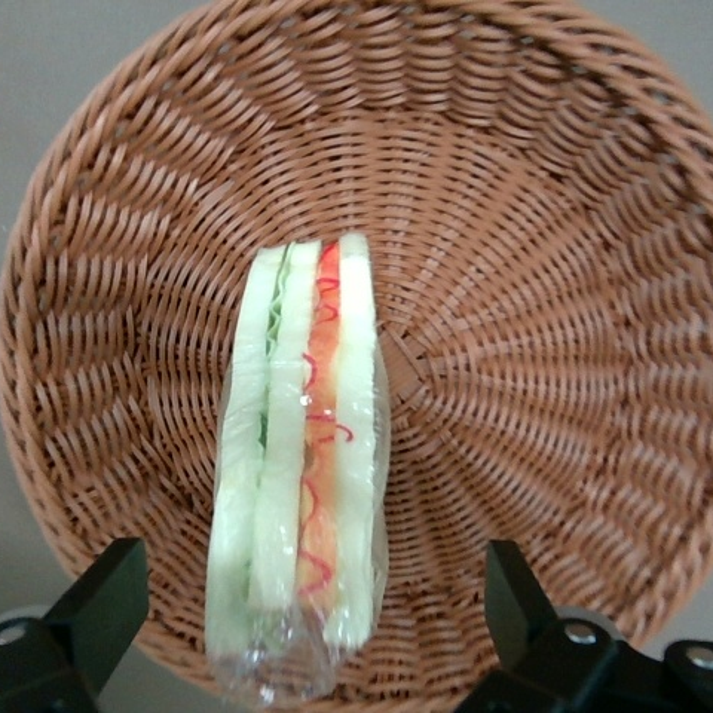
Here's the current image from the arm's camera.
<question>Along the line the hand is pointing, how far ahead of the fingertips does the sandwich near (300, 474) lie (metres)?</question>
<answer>Close to 0.01 m.</answer>
